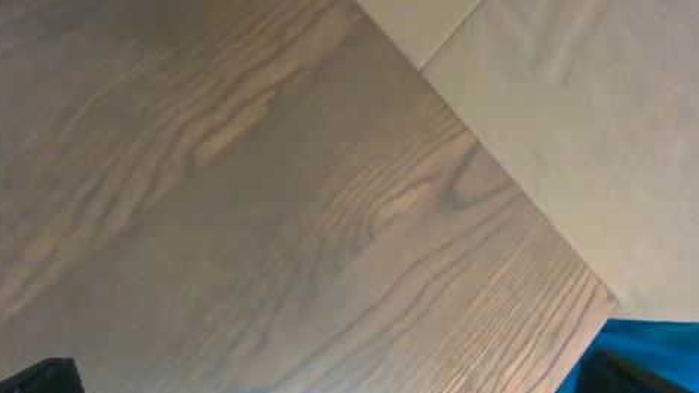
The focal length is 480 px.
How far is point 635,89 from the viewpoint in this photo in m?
0.411

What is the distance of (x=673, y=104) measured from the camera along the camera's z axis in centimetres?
39.6

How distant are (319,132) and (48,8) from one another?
307 mm

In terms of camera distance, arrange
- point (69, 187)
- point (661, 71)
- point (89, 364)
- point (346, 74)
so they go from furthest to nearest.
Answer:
point (346, 74), point (69, 187), point (89, 364), point (661, 71)

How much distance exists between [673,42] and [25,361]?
0.581 m

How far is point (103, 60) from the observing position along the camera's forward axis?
48.3 centimetres

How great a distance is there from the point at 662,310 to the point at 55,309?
0.638 metres

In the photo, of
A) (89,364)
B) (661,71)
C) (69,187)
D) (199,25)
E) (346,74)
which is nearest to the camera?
(661,71)

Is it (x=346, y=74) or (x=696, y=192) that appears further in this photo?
(x=346, y=74)

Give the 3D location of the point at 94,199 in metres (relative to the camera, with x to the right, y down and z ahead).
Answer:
(-0.246, 0.003, 0.449)

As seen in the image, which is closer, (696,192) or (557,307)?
(696,192)

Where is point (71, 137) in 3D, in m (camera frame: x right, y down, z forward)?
(-0.272, -0.058, 0.456)

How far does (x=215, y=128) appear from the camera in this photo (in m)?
0.502

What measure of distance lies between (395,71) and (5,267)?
45.8 cm

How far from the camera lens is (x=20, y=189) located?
43.1 cm

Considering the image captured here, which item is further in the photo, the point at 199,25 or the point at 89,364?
the point at 199,25

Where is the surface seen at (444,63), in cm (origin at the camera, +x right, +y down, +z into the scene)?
(10.5, -14.9, 55.4)

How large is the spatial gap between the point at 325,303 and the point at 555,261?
0.290m

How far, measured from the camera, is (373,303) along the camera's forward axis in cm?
51.0

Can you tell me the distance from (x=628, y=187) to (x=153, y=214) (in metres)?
0.463

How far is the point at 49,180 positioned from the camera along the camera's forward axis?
441mm

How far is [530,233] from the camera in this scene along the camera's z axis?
23.20 inches

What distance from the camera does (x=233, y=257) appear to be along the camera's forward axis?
1.564 ft
